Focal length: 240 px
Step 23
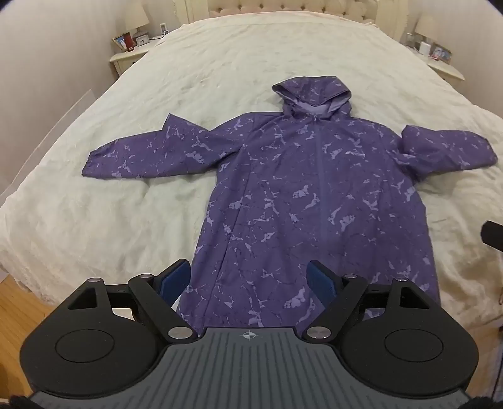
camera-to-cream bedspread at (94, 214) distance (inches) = 16.5
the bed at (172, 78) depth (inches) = 29.2
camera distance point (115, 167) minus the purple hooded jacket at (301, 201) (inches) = 2.9
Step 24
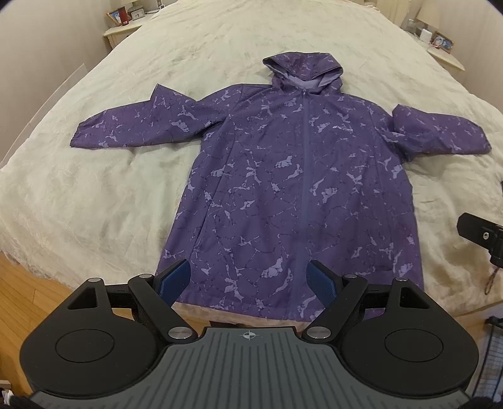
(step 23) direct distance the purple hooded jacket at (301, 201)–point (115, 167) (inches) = 16.9
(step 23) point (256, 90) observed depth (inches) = 25.8
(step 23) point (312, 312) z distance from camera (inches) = 12.4
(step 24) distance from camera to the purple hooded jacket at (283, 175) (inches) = 16.0
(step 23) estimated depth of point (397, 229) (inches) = 14.3
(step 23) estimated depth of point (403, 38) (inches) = 45.9
